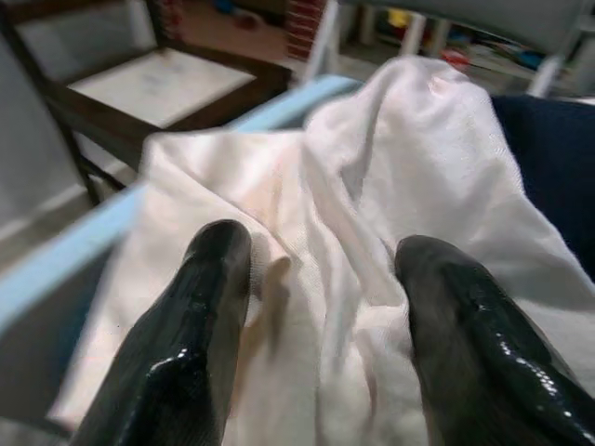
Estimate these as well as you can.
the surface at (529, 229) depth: 9.0 centimetres
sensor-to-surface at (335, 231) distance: 10.6 centimetres
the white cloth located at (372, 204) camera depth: 11.5 centimetres
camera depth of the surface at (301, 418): 8.4 centimetres
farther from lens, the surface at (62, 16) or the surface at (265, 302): The surface at (62, 16)
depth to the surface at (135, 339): 6.2 centimetres
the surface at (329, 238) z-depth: 10.3 centimetres
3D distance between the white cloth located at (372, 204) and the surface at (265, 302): 4.5 centimetres
